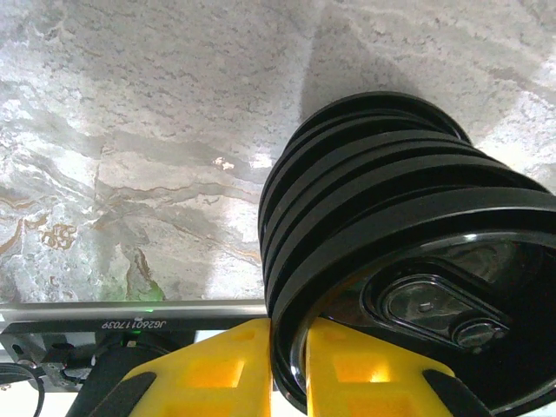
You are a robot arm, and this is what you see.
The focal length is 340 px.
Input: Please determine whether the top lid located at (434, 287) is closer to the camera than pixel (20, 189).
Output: Yes.
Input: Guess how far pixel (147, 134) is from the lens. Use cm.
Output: 16.8 centimeters.
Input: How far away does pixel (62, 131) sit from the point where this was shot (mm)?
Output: 169 millimeters.
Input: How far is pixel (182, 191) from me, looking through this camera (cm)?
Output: 18.4 centimeters.
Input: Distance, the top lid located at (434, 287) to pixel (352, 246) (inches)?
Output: 1.7 inches.
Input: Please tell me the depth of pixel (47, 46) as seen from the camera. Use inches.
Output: 5.9 inches.
